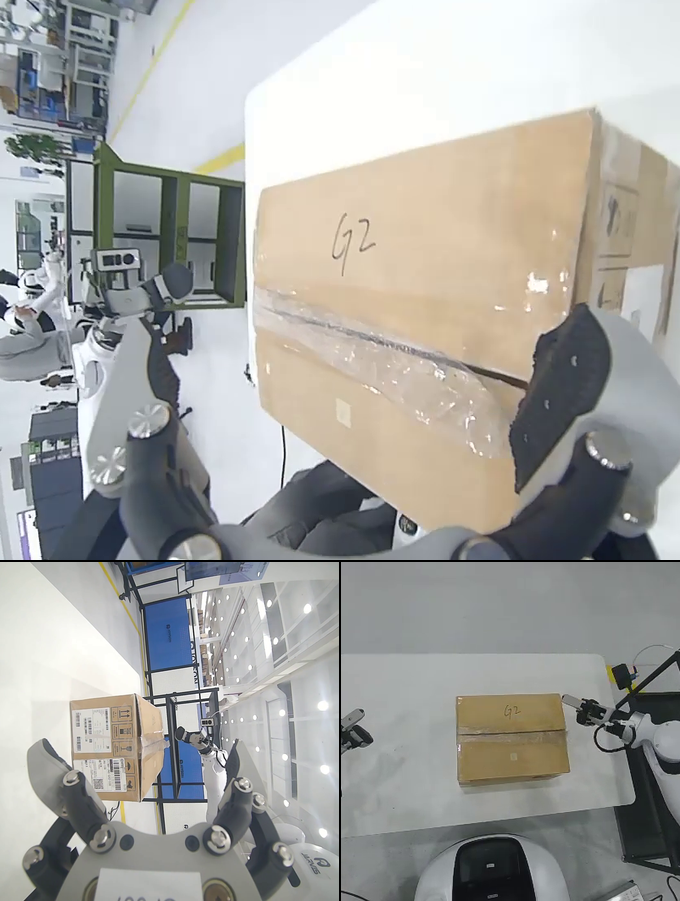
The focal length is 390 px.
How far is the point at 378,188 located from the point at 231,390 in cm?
256.4

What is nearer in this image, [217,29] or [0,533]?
[217,29]

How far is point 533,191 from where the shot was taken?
17.5 centimetres

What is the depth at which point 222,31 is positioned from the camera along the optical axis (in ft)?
9.19

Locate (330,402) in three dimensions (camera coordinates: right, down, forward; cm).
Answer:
(-1.0, 10.2, 31.3)

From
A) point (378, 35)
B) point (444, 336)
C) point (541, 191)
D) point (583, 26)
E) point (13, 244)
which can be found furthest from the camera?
point (13, 244)

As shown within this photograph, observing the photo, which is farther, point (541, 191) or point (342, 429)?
point (342, 429)

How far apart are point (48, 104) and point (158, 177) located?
4894 millimetres

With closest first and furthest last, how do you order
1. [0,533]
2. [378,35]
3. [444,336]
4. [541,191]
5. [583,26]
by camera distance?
[541,191]
[444,336]
[583,26]
[378,35]
[0,533]

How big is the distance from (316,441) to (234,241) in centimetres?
188.1

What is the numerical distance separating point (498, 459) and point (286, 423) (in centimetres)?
24.4

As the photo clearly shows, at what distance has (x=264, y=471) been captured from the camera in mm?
2155

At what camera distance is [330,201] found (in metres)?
0.30

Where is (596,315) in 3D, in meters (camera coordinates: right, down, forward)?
(0.058, 0.008, 0.083)

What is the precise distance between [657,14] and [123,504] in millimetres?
394

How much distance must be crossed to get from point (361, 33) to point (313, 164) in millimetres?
197

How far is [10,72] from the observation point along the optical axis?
493.0 centimetres

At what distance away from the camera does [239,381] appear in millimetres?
2487

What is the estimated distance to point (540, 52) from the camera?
0.33 meters

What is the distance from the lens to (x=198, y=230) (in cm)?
217.9

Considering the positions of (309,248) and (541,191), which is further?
(309,248)

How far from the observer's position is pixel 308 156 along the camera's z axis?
64.3 centimetres

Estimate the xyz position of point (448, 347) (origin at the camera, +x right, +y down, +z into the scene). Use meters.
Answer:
(0.059, 0.038, 0.213)
